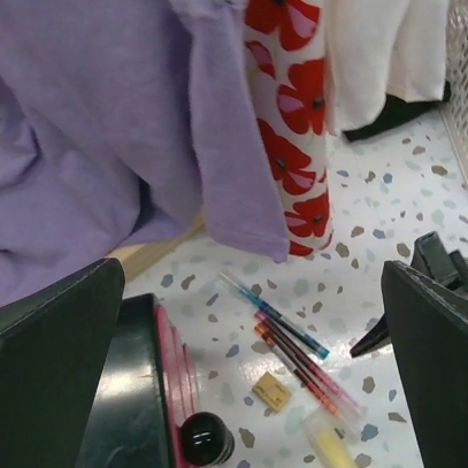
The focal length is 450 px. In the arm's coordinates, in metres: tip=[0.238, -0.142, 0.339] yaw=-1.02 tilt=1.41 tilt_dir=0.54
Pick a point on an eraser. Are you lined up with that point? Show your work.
Eraser: at (270, 390)
Where the gripper would land, going straight down: (251, 405)
Error right in the image ≈ 0.018 m
Error up in the image ≈ 0.011 m
Image right, in the arm's axes = (cos(yaw), sin(yaw)) = (cos(-1.02), sin(-1.02)) = (0.523, -0.852)
Image up, in the arm's axes = (-sin(yaw), cos(yaw)) = (0.852, 0.523)
Move = error right × image right + error up × image up = 0.018 × (0.523, -0.852) + 0.011 × (0.852, 0.523) = (0.019, -0.010) m
Target = tip + move = (0.238, -0.142) + (0.019, -0.010) = (0.257, -0.152) m
Length of the move = √(0.019² + (-0.010)²) = 0.021 m
Lined up (within 0.02 m)? 0.021 ≥ 0.02, so no
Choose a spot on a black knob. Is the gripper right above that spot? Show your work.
Black knob: at (208, 444)
Where the gripper would land, going straight down: (251, 405)
Error right in the image ≈ -0.026 m
Error up in the image ≈ -0.042 m
Image right, in the arm's axes = (cos(yaw), sin(yaw)) = (cos(-1.02), sin(-1.02)) = (0.523, -0.852)
Image up, in the arm's axes = (-sin(yaw), cos(yaw)) = (0.852, 0.523)
Move = error right × image right + error up × image up = -0.026 × (0.523, -0.852) + (-0.042) × (0.852, 0.523) = (-0.049, 0.000) m
Target = tip + move = (0.238, -0.142) + (-0.049, 0.000) = (0.189, -0.142) m
Length of the move = √((-0.049)² + 0.000²) = 0.049 m
Lined up (within 0.02 m)? 0.049 ≥ 0.02, so no
